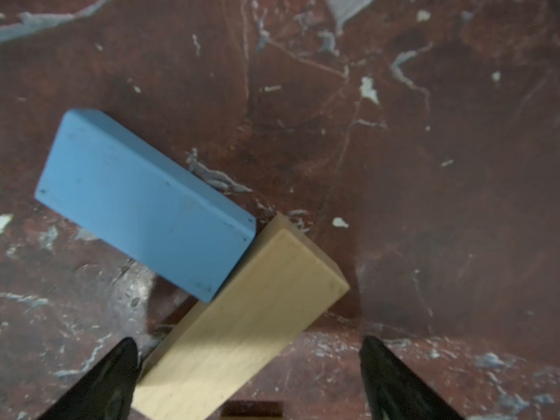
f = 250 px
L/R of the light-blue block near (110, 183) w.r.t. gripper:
Left.
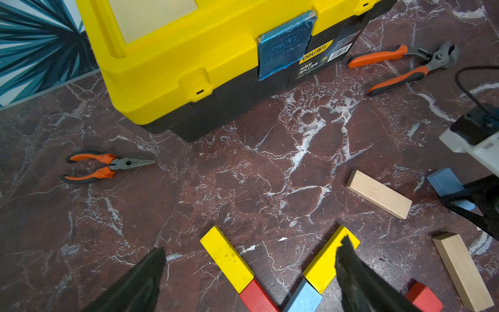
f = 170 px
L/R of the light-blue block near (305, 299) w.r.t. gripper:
Right.
